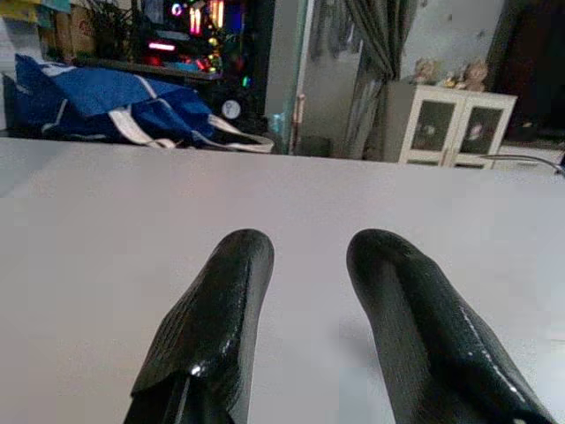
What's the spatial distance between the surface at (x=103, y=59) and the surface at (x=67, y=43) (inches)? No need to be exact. Roughly 3 in.
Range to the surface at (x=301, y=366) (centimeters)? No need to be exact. Roughly 20 cm.
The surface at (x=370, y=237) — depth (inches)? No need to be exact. Roughly 4 in.
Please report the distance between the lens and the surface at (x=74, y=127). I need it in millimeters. Roughly 659 mm.
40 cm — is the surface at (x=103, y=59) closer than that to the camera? Nope.
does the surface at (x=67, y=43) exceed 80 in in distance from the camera Nope.
